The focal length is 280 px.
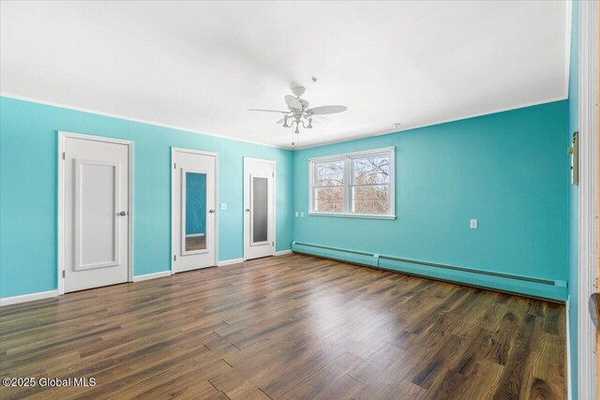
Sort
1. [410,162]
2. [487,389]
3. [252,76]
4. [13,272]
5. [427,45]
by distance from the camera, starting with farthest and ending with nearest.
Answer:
[410,162] > [13,272] > [252,76] > [427,45] > [487,389]

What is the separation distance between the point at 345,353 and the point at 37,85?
4.27 metres

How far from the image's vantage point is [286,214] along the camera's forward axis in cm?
662

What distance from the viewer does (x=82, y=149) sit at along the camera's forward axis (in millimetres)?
3861

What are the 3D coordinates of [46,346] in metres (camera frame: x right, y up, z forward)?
(-2.21, -1.28, 2.40)

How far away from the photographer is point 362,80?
2.90 meters

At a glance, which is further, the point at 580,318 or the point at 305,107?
the point at 305,107

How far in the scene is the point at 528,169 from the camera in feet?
11.9

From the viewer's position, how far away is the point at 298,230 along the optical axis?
21.8 feet

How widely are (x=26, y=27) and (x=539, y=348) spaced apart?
15.8ft

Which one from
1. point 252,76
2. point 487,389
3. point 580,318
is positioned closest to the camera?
point 580,318

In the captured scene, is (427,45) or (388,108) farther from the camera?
(388,108)

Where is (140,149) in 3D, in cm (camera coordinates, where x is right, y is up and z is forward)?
(-253, 80, 436)

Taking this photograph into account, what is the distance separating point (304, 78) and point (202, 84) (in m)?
1.14

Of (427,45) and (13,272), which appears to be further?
(13,272)

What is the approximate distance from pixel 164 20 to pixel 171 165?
10.0 feet

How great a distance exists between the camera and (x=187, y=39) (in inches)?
87.1

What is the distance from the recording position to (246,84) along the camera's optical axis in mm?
3020

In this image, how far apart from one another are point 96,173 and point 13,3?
8.44ft

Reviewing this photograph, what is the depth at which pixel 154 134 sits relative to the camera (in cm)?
451

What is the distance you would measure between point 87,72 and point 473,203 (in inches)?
199

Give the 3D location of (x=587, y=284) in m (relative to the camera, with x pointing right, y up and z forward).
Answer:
(0.86, -0.25, 0.82)

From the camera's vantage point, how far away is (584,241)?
2.94ft
